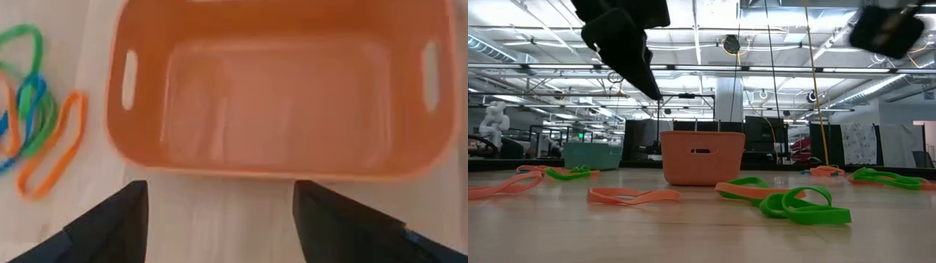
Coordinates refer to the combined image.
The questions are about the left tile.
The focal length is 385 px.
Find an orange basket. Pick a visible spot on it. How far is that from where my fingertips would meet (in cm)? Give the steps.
Where the fingertips would meet: at (222, 204), depth: about 11.0 cm
Orange basket: at (280, 81), depth: about 22.8 cm
Ahead = object depth - fingertip depth = 22.8 - 11.0 = 11.8 cm
Right of the fingertips: about 4.5 cm
Down from the fingertips: about -5.3 cm
Distance = sqrt(ahead^2 + right^2 + down^2) = sqrt(11.8^2 + 4.5^2 + (-5.3)^2) = 13.7 cm
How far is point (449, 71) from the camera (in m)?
0.157
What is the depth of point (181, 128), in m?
0.239
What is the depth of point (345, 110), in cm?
21.5
